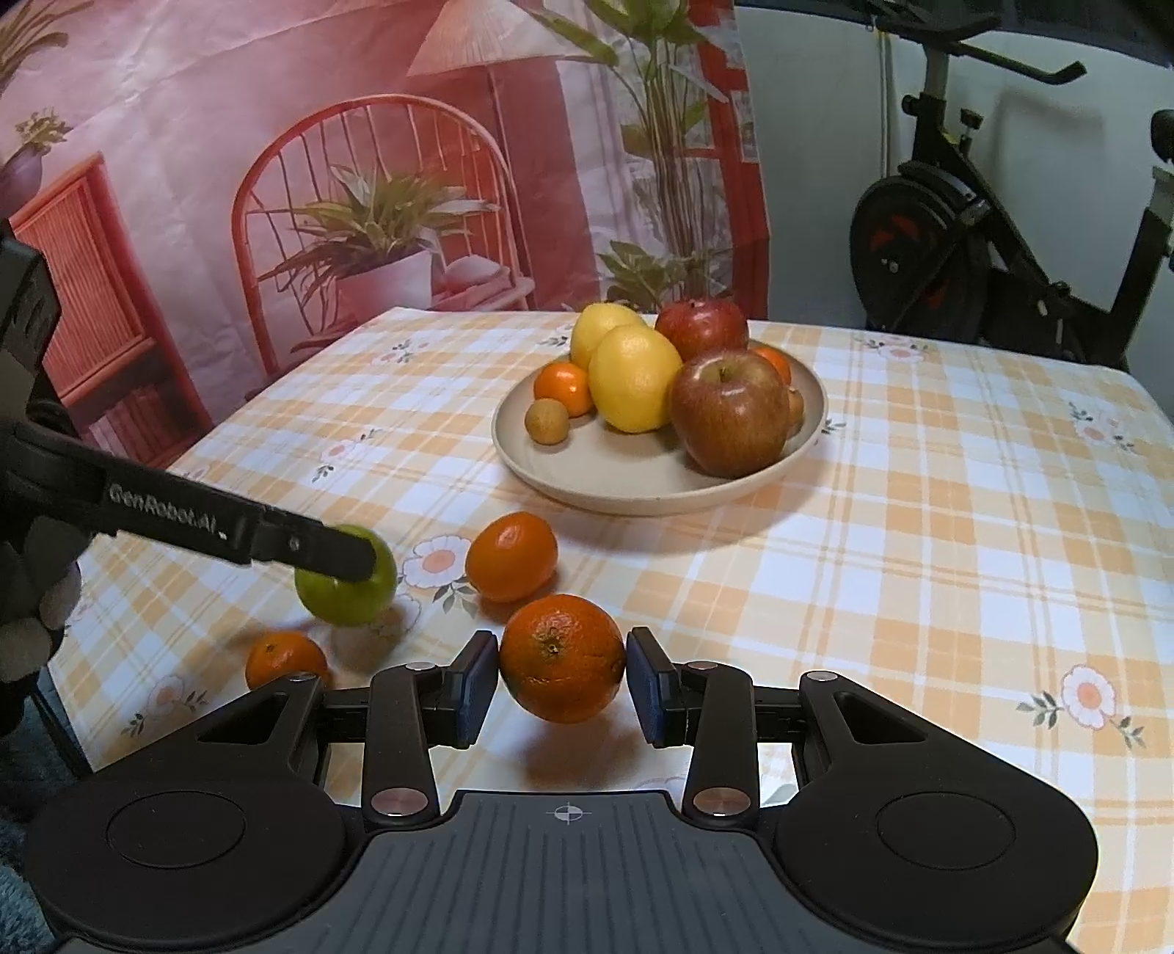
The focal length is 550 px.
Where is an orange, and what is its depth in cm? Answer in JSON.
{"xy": [560, 657], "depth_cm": 13.1}
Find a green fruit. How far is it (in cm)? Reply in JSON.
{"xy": [336, 601], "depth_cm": 21.0}
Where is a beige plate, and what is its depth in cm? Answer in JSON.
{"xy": [605, 472], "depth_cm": 29.9}
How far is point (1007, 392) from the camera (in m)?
0.29
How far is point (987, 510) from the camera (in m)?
0.22
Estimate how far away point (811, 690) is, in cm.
8.1
